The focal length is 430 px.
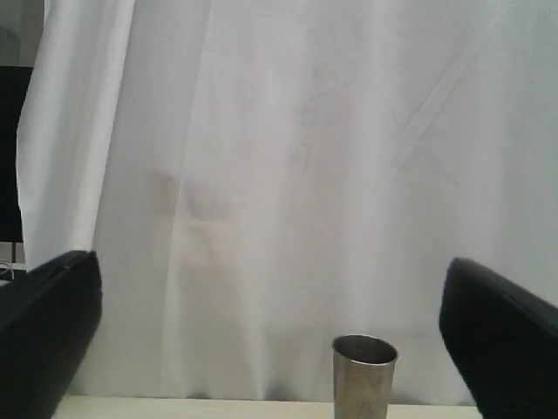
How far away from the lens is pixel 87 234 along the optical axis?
63.1 cm

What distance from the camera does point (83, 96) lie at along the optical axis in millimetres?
613

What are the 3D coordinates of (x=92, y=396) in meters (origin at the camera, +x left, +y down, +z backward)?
(0.292, 0.328, -0.687)

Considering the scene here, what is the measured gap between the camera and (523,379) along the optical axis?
3.15 inches

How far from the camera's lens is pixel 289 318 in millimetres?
700

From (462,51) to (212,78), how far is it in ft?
1.300

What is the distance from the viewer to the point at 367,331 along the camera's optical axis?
0.718 m

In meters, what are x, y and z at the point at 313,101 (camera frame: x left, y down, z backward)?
(-0.056, -0.138, -0.676)

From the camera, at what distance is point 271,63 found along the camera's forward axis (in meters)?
0.669

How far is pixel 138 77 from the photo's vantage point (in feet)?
2.140

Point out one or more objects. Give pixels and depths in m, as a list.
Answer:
- white curtain (306, 156): 0.679 m

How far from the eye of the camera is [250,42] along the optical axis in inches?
26.20

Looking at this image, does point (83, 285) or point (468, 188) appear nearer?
point (83, 285)

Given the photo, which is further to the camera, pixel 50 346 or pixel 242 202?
pixel 242 202

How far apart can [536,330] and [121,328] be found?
2.269ft

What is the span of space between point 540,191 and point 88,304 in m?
0.766

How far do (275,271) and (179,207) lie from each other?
183mm
